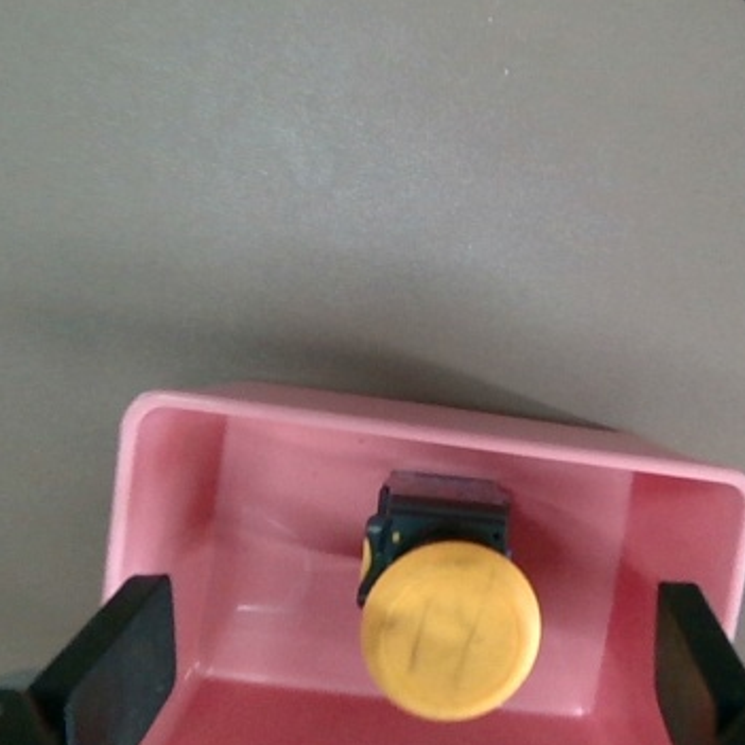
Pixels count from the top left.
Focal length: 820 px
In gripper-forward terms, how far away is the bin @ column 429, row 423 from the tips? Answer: approx. 43 mm
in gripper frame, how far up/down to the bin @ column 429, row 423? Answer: up: 25 mm
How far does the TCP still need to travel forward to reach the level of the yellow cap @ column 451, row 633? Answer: approx. 8 mm
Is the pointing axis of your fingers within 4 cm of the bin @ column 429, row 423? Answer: yes
